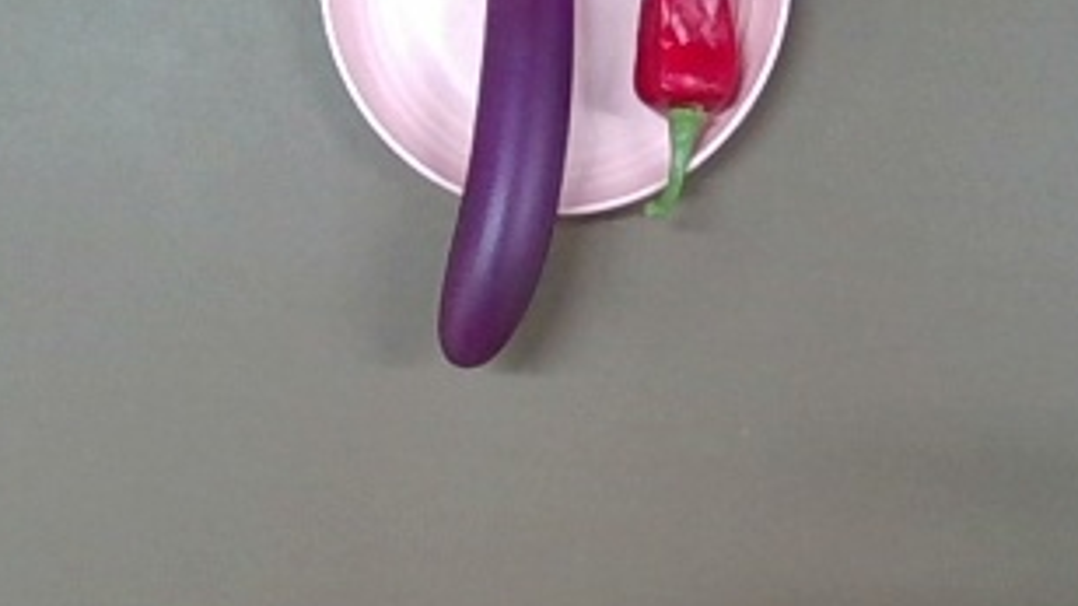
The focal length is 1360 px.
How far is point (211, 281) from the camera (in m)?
0.617
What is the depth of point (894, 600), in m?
0.629
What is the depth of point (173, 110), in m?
0.605
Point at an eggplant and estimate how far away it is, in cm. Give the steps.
Position in the image: (519, 138)
Opposite edges: (486, 61), (573, 71)
Size in the image = √((573 − 486)² + (71 − 61)²) = 88 px
Physical size ≈ 3.5 cm
Distance = focal length × physical size ÷ size in the image = 1360 × 3.5 ÷ 88 = 54.1 cm
